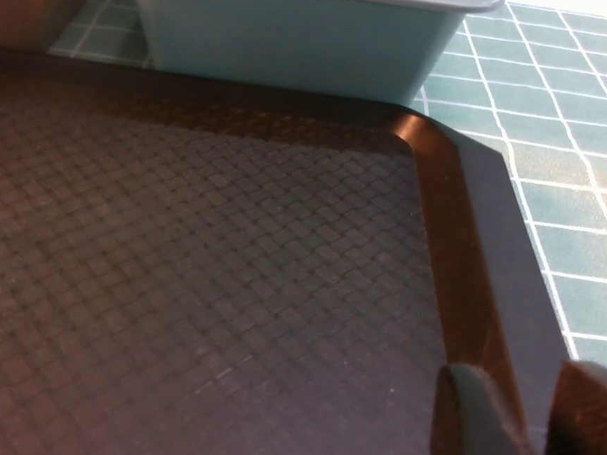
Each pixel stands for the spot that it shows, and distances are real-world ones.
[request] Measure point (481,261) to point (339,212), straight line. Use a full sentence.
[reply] From point (481,261) to point (339,212) it is 0.085 metres.
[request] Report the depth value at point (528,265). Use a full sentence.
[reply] Point (528,265) sits 0.281 metres from the camera.
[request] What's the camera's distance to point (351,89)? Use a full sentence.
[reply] Measured from the camera, point (351,89) is 0.404 metres away.
